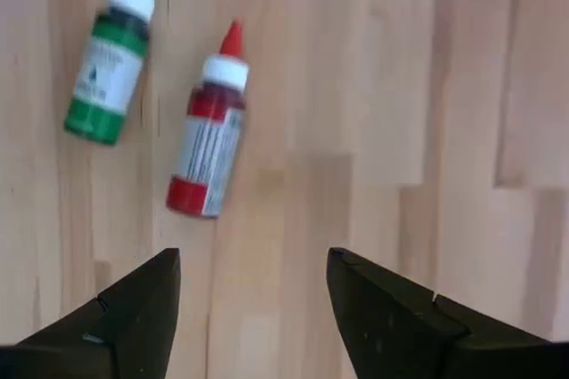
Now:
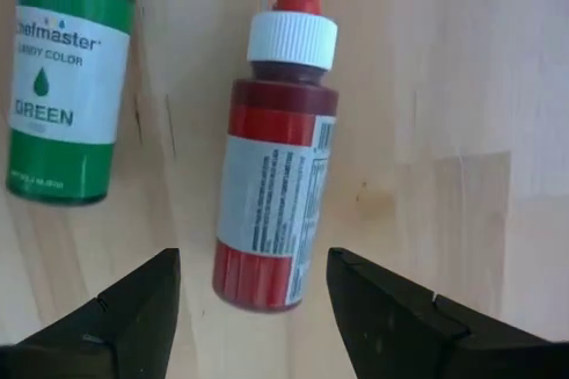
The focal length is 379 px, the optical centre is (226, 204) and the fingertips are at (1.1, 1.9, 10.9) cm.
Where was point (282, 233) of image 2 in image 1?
[203, 171]
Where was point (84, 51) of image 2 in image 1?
[117, 63]
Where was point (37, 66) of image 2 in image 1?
[93, 65]
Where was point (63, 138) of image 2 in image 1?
[98, 104]
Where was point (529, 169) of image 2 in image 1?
[364, 166]
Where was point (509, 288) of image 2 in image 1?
[353, 242]
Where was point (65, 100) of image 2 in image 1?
[103, 85]
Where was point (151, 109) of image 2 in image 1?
[150, 105]
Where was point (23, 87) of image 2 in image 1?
[84, 74]
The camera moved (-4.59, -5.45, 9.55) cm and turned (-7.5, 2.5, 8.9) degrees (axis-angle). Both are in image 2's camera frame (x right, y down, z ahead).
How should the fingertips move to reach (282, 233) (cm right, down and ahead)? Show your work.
In image 1: (203, 171)
Lens distortion: small
Corrected for the turn = (203, 171) rotated by (7.5, -2.5, -8.9) degrees = (177, 126)
Parallax in y = 126 − 233 = -107 px
Pixels from centre = 126 − 204 = -78 px
Depth = (focal length × move down − pixels from centre × move ahead) / parallax = (379 × (-5.45) − (-78) × 9.55) / (-107) = (-2065.55 − (-744.9)) / (-107) = -1320.65 / (-107) = 12.3 cm
Right of the camera = (x − centre x) × depth / focal length = (282 − 226) × 12.3 / 379 = 1.8 cm
Down from the camera = (y − centre y) × depth / focal length = (233 − 204) × 12.3 / 379 = 0.9 cm
Offset = (right, down, depth) − fingertips = (1.8, 0.9, 12.3) − (1.1, 1.9, 10.9) = (0.7, -1.0, 1.4) cm
Is that point where the fingertips would close? no
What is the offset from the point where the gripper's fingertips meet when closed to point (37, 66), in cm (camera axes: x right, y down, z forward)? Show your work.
In image 1: (93, 65)
Lens distortion: small
Corrected for the turn = (93, 65) rotated by (7.5, -2.5, -8.9) degrees = (40, 28)
Parallax in y = 28 − 66 = -38 px
Pixels from centre = 28 − 204 = -176 px
Depth = (focal length × move down − pixels from centre × move ahead) / parallax = (379 × (-5.45) − (-176) × 9.55) / (-38) = (-2065.55 − (-1680.8)) / (-38) = -384.75 / (-38) = 10.1 cm
Right of the camera = (x − centre x) × depth / focal length = (37 − 226) × 10.1 / 379 = -5.0 cm
Down from the camera = (y − centre y) × depth / focal length = (66 − 204) × 10.1 / 379 = -3.7 cm
Offset = (right, down, depth) − fingertips = (-5.0, -3.7, 10.1) − (1.1, 1.9, 10.9) = (-6.1, -5.6, -0.8) cm
Is that point where the fingertips would close? no
